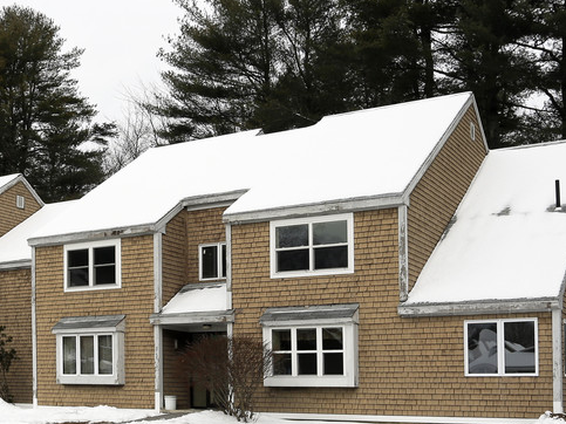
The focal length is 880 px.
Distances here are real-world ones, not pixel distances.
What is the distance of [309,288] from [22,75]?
97.5 feet

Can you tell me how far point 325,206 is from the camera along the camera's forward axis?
20560 millimetres

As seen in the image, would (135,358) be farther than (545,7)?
No

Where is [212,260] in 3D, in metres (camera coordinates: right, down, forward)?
(-1.91, 1.31, 23.62)

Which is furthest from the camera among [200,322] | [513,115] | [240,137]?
[513,115]

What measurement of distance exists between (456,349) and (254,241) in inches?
212

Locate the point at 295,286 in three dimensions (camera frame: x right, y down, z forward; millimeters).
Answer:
(283, 1761, 20854)

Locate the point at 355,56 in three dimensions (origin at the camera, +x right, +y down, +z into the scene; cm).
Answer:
(259, -567, 3315)

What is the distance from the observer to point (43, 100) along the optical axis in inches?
1784

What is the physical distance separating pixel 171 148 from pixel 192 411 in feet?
35.7

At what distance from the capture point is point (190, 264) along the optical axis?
2376cm

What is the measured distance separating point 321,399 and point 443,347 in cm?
304

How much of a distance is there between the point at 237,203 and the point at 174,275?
288cm

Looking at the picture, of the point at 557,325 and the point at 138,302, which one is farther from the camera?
the point at 138,302

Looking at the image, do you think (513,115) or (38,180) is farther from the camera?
(38,180)

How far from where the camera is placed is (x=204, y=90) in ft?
125

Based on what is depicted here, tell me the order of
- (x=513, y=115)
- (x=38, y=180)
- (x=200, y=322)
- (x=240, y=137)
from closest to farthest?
(x=200, y=322) → (x=240, y=137) → (x=513, y=115) → (x=38, y=180)

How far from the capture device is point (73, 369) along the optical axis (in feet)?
77.5

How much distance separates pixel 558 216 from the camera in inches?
861

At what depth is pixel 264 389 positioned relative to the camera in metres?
20.8

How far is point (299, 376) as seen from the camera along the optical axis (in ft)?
66.8

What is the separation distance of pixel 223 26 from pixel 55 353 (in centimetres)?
1893

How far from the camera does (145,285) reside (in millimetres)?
22808
